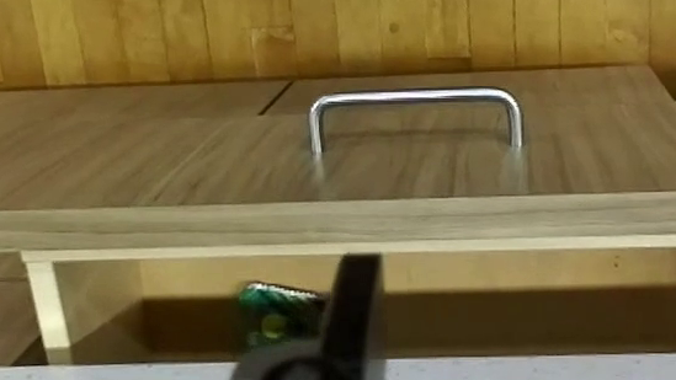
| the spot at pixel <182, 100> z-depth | 103.2 centimetres |
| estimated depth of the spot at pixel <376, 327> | 14.1 centimetres |
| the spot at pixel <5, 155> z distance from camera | 87.0 centimetres |
